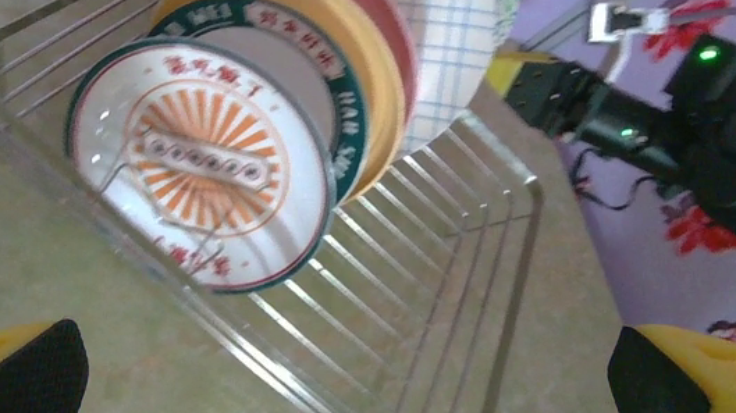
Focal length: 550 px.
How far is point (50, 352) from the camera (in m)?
0.08
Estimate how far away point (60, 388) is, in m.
0.09
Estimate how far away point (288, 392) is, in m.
0.41
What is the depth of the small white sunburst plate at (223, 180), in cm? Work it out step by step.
Physical size ≈ 17.6 cm
Edge pixels: (101, 60), (312, 250)
Size in the image = √((312 − 101)² + (250 − 60)²) = 284 px
Depth = focal length × physical size ÷ size in the image = 550 × 17.6 ÷ 284 = 34.1 cm
